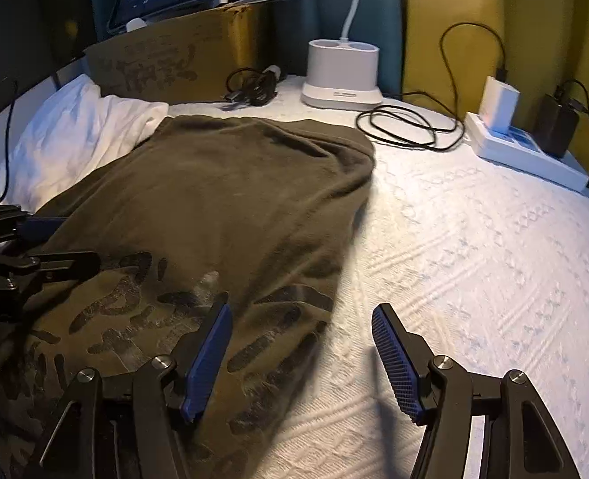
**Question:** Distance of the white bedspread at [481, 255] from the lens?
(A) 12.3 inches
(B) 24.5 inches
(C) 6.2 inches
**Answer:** (C) 6.2 inches

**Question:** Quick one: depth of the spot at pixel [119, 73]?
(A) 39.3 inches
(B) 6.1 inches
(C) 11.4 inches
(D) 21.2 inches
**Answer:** (C) 11.4 inches

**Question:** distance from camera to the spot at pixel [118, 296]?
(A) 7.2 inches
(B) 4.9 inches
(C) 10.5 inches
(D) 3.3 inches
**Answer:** (B) 4.9 inches

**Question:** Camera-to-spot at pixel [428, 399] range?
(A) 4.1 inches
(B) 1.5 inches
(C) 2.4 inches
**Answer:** (C) 2.4 inches

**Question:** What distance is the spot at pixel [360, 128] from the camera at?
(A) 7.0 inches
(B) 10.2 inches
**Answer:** (B) 10.2 inches

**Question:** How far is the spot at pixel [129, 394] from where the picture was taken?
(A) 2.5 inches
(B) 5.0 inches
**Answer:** (A) 2.5 inches

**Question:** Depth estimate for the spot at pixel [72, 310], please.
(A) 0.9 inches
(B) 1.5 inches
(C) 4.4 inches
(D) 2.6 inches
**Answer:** (C) 4.4 inches

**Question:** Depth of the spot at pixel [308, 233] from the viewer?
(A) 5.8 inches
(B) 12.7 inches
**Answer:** (A) 5.8 inches

